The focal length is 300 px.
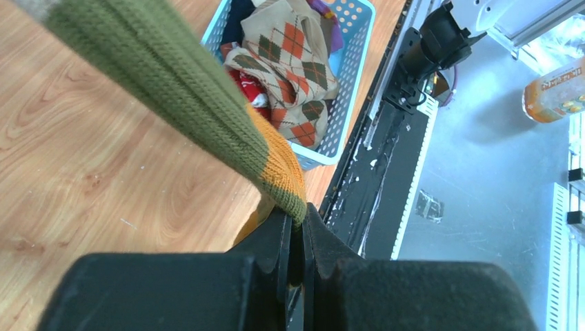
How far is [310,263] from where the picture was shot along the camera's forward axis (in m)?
0.07

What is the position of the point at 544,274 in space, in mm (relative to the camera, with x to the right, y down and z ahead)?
(478, 205, 569)

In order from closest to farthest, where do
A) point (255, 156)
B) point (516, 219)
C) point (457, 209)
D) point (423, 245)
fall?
1. point (255, 156)
2. point (423, 245)
3. point (457, 209)
4. point (516, 219)

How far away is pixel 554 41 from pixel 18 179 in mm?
1062

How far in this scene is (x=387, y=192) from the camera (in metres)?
0.49

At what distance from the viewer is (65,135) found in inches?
13.93

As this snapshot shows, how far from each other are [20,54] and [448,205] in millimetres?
665

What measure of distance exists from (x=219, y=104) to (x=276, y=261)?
4.2cm

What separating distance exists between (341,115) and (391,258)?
233 millimetres

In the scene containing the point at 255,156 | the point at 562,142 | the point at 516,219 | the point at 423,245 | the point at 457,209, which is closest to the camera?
the point at 255,156

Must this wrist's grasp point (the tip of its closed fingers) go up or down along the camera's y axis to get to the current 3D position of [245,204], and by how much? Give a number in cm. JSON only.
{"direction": "down", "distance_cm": 3.0}

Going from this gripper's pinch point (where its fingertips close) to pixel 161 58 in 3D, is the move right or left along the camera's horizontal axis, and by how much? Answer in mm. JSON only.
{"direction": "left", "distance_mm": 29}

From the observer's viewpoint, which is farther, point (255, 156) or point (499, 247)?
point (499, 247)

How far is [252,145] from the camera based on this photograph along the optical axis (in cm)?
9.0

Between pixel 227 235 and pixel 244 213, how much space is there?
0.04 m

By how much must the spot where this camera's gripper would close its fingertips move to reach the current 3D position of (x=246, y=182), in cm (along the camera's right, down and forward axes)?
(-7.1, 0.1, 26.8)

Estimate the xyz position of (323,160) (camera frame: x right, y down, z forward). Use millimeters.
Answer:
(33, -10, 371)

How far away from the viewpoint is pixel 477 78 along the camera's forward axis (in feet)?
2.17

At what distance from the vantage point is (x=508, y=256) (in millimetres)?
549

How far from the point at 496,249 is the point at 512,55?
50.3 cm

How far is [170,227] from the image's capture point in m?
0.37

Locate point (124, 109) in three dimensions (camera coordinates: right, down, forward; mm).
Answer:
(-226, -77, 385)

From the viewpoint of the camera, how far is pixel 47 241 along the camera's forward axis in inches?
12.65

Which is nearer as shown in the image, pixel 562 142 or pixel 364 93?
pixel 364 93

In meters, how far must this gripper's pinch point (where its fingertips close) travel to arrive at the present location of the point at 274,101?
0.25

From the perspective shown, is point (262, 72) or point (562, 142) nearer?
point (262, 72)

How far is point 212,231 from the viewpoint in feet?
1.26
